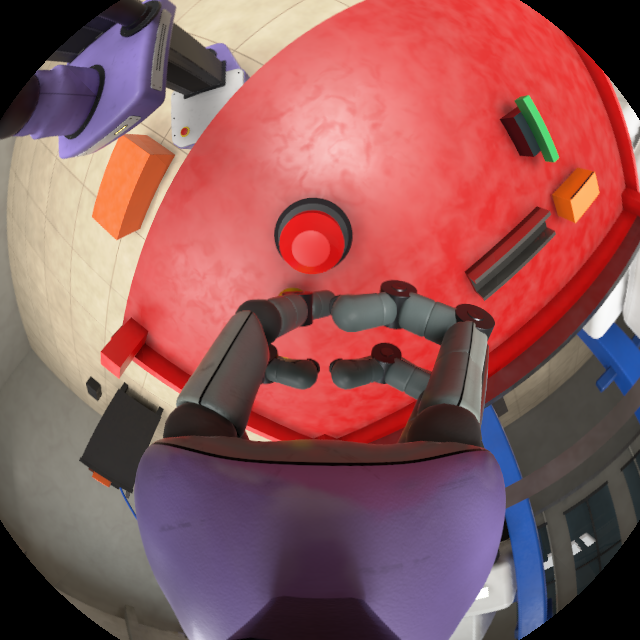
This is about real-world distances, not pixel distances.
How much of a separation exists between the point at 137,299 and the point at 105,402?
419.2cm

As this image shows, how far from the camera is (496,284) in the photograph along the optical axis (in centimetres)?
30.4

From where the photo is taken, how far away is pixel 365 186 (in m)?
0.264

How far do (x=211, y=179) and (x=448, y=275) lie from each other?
1.303 ft

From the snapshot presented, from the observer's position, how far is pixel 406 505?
0.075ft

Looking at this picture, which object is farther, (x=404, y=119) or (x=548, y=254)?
(x=548, y=254)

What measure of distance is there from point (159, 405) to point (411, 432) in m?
3.112

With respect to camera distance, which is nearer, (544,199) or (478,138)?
(478,138)

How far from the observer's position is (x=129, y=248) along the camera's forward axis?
1088 mm

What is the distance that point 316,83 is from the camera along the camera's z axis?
17.8 cm

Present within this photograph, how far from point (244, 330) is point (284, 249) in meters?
0.217

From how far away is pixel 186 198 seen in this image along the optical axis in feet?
0.876

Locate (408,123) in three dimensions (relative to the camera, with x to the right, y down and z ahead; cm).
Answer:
(11.7, -26.0, 20.5)

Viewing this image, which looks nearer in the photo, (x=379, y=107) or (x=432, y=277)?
(x=379, y=107)

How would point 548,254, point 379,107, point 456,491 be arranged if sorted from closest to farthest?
point 456,491
point 379,107
point 548,254

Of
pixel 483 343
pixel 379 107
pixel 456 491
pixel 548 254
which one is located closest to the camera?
pixel 456 491

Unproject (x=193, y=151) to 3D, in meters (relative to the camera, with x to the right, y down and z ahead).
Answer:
(-0.181, -0.240, 0.226)

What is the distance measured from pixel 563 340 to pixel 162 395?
9.820 feet

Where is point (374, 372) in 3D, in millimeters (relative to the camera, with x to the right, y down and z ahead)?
(27, 26, 107)

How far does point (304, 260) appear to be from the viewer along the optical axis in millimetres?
261

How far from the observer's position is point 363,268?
1.097 feet

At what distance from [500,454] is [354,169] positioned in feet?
7.930

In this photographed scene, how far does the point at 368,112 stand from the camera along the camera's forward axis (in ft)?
0.661
